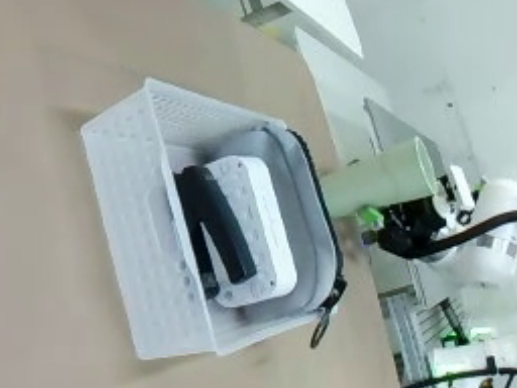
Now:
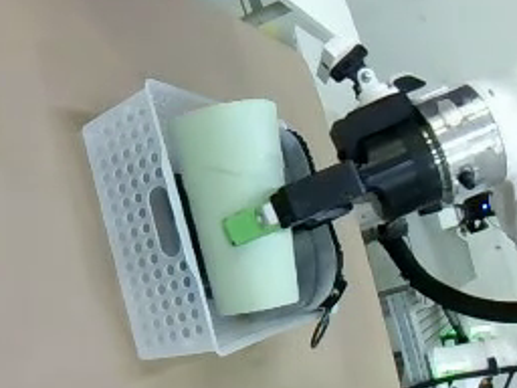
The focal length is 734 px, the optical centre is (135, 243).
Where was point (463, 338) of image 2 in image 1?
[463, 339]
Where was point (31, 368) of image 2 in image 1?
[30, 369]
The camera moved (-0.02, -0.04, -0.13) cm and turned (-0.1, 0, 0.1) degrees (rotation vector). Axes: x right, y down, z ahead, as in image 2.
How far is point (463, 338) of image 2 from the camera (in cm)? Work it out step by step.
In image 1: (463, 339)
Lens distortion: too large to triangulate
Estimated depth: about 222.3 cm
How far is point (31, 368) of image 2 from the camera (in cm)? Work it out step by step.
In image 1: (30, 369)
Lens distortion: small
With the camera's turn undone = (30, 369) rotated by (0.1, 0, -0.1) degrees = (30, 368)
Shift in x = 30 - 31 = -1 px, too small to triangulate
Estimated depth: about 46.2 cm
